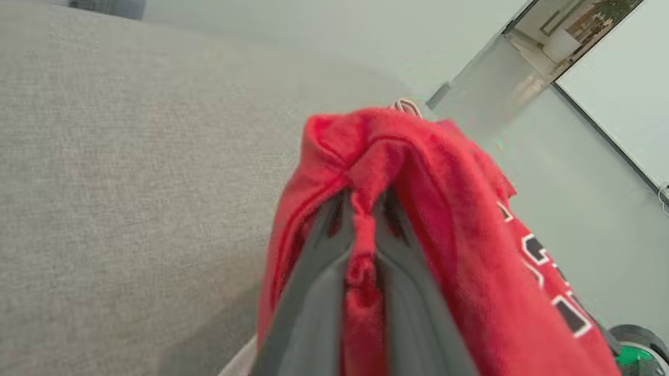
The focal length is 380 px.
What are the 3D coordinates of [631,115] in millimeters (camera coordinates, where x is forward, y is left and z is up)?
(3039, -2515, 614)

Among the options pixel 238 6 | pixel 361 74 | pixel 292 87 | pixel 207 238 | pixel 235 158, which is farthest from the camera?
pixel 238 6

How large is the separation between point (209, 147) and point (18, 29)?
163 mm

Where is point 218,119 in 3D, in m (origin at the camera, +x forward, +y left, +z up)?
(0.315, 0.096, 0.058)

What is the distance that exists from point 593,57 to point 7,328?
13.216 ft

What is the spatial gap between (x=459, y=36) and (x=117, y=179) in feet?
3.42

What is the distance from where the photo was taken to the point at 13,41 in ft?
0.85

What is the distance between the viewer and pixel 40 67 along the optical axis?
0.839 ft

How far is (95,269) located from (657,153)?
3936mm

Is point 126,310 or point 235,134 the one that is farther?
point 235,134

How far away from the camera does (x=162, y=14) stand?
64.3 cm

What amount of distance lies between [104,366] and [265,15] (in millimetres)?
700

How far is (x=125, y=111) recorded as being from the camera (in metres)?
0.27

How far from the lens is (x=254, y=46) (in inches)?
17.75

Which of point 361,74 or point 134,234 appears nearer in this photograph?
point 134,234

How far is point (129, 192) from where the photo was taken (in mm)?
232

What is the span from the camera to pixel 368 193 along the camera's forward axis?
0.09 m

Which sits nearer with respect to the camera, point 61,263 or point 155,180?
point 61,263

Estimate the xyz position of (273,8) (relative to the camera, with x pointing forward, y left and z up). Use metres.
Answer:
(0.725, 0.120, 0.353)

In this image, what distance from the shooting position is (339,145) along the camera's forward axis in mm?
97

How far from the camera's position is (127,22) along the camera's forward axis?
351 mm

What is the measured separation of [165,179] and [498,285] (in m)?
0.23

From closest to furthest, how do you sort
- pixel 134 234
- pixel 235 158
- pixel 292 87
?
1. pixel 134 234
2. pixel 235 158
3. pixel 292 87
